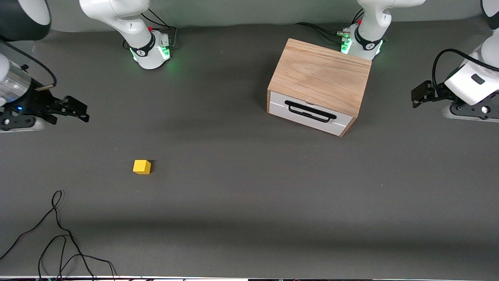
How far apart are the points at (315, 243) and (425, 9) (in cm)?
124.0
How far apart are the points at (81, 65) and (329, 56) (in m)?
1.211
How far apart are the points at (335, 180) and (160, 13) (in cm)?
116.1
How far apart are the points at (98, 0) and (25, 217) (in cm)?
90.6
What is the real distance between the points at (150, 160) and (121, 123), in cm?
24.7
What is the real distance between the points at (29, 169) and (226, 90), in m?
0.937
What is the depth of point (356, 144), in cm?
108.5
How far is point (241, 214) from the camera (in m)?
1.008
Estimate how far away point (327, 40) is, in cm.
128.0
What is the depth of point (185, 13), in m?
1.293
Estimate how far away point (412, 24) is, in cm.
129.7
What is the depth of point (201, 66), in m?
1.258
